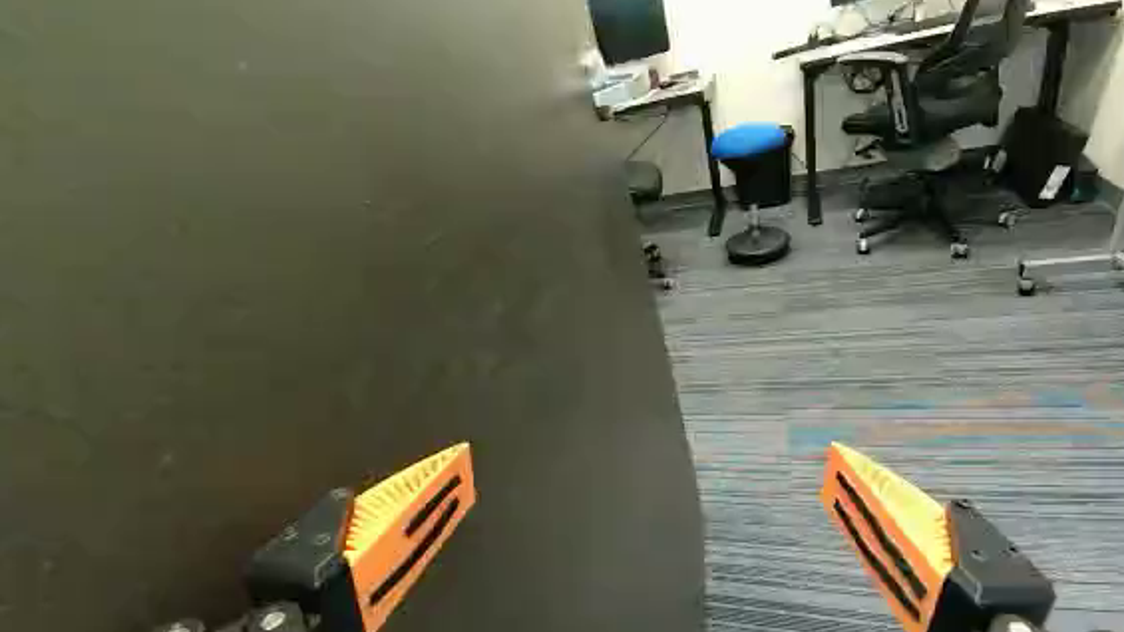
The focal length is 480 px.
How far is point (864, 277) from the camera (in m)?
1.95
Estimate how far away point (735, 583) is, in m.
1.04
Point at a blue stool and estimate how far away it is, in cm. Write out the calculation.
Pixel: (750, 150)
Opposite edges: (752, 124), (752, 265)
Size in pixels = 265 - 124 = 141 px
Physical size ~ 60.0 cm
Depth = focal length * physical size / size in pixels = 480 * 60.0 / 141 = 204.3 cm
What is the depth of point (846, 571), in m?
1.01
